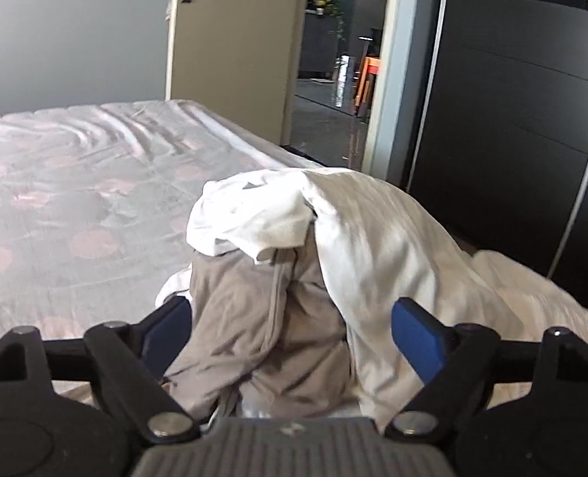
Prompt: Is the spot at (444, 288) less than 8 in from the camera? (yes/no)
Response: No

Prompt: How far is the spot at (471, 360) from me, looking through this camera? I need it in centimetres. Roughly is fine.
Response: 8 cm

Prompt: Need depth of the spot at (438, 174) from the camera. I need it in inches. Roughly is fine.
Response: 67 in

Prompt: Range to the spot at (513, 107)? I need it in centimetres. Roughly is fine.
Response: 132 cm

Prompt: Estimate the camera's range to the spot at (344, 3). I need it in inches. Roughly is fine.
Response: 191 in

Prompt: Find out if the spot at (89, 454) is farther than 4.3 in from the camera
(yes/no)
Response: No

